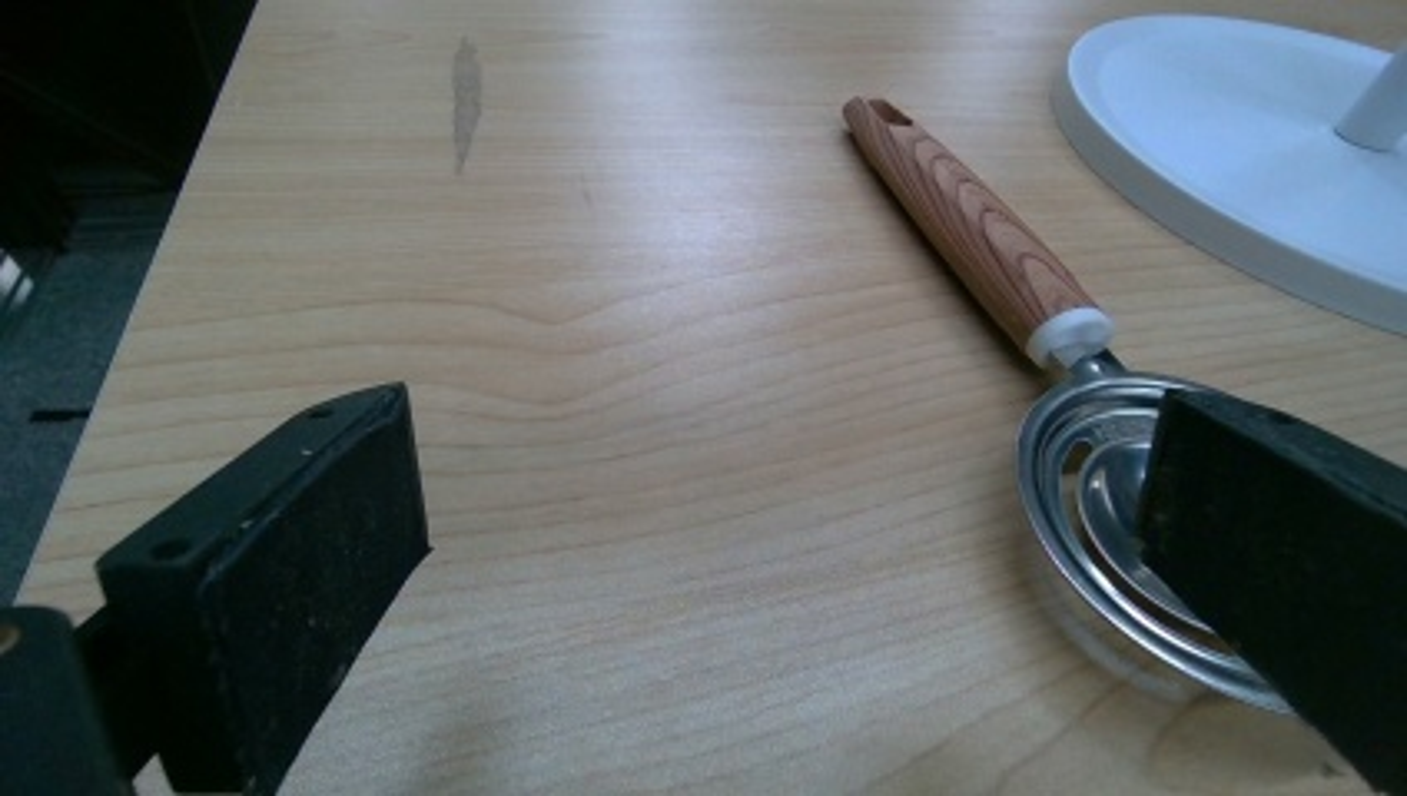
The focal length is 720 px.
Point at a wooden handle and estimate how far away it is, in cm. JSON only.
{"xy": [1017, 280], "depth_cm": 16.6}
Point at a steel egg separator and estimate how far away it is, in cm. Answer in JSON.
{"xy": [1093, 422], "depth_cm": 14.8}
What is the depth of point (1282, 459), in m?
0.07
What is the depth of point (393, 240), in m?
0.18
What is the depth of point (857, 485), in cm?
14.5
